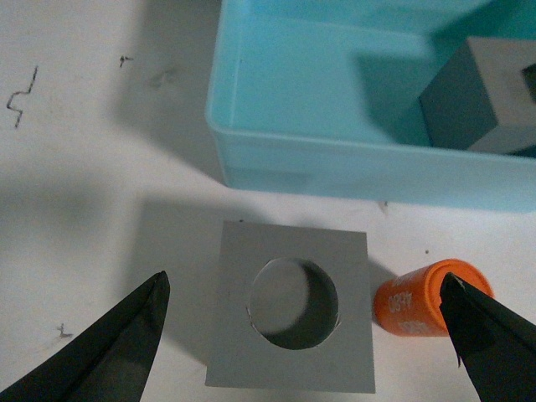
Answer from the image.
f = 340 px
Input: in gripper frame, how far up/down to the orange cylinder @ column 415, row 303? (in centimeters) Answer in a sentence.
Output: The up/down move of the end effector in its own frame that lines it up with the orange cylinder @ column 415, row 303 is 8.4 centimeters down.
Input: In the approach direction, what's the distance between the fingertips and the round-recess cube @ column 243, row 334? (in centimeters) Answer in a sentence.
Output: The approach-axis offset between the TCP and the round-recess cube @ column 243, row 334 is 4.1 centimeters.
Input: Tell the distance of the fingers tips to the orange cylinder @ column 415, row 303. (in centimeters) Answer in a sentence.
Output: The orange cylinder @ column 415, row 303 lies roughly 13.6 centimeters from the fingertips.
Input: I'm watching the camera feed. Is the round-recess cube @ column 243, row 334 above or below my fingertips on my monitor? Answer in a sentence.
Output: In the image, the round-recess cube @ column 243, row 334 is below the fingertips.
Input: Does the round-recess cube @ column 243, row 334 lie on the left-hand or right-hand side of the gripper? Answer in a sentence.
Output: The round-recess cube @ column 243, row 334 is positioned to the gripper's left.
